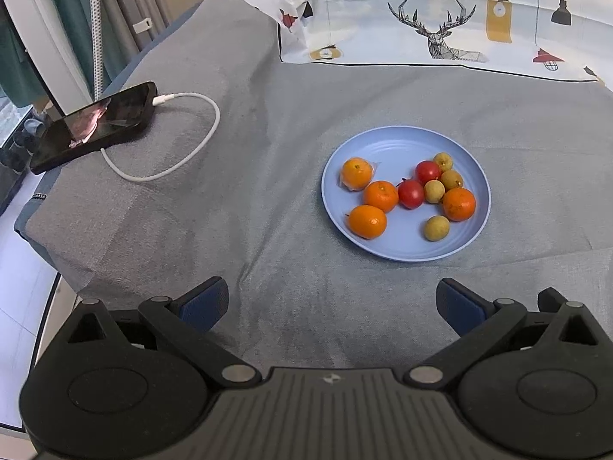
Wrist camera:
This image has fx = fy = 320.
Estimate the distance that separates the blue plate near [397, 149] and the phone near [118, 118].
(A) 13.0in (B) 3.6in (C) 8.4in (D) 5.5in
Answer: (A) 13.0in
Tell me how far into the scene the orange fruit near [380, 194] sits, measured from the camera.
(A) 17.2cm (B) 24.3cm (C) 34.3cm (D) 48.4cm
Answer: (C) 34.3cm
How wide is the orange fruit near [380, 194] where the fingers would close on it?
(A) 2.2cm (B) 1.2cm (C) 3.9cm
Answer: (C) 3.9cm
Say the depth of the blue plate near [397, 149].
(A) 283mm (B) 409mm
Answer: (B) 409mm
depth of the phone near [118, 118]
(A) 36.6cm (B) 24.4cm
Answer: (B) 24.4cm
